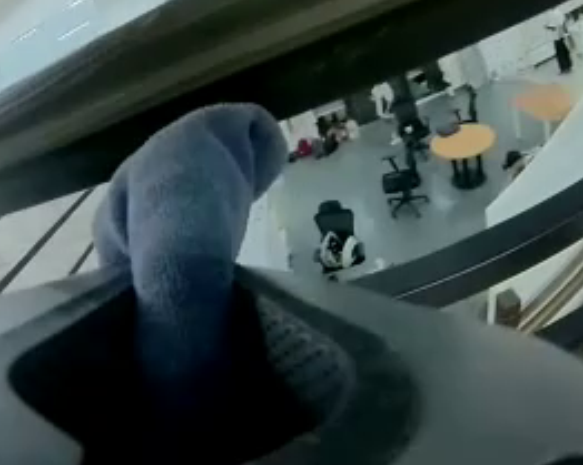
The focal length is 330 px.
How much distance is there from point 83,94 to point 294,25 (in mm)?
129

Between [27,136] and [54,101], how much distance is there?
0.035 m

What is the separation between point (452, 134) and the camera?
5.824 meters

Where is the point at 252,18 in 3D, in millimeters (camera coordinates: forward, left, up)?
(147, 14, 105)

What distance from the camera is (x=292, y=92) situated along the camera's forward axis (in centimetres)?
17.2

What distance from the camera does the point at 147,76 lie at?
0.518 ft

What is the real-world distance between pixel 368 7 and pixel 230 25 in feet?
0.238

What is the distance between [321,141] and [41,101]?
8.557m

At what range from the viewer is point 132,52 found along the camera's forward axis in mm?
150

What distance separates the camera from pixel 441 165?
650.1 cm

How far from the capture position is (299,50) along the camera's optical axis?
0.159 m

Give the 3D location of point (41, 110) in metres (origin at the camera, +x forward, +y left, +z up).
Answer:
(0.163, 0.154, 0.067)

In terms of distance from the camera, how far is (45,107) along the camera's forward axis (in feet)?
0.532

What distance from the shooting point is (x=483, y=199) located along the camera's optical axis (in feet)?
18.111

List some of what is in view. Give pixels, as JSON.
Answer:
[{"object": "blue cloth", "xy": [179, 212]}]
